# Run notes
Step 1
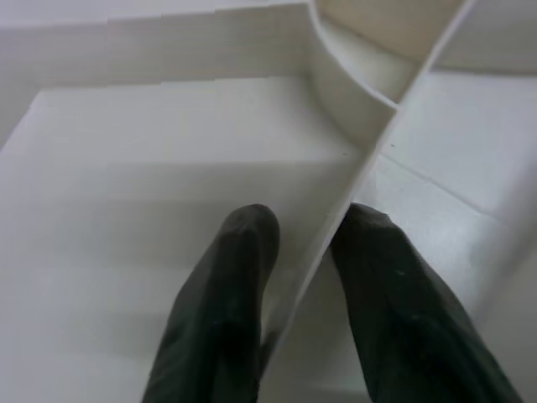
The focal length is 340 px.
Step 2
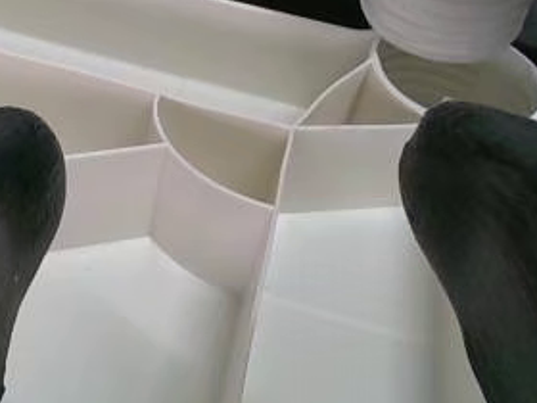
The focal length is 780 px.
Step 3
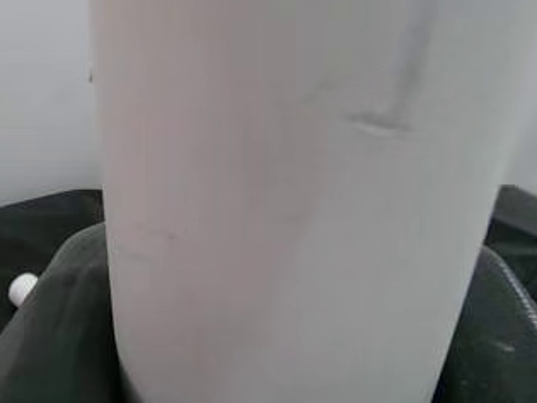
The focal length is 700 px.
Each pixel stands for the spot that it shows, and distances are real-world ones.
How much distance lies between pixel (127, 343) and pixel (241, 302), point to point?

About 14 millimeters.

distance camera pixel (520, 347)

About 64 millimeters.

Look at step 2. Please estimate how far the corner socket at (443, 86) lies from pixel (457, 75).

About 5 millimeters.

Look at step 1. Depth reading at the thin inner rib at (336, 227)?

About 84 millimeters.

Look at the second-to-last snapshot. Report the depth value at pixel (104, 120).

About 204 millimeters.

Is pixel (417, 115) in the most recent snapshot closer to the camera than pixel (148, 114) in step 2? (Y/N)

Y.

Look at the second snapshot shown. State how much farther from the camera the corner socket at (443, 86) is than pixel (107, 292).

About 58 millimeters.

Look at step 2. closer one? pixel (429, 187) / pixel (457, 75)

Pixel (429, 187).

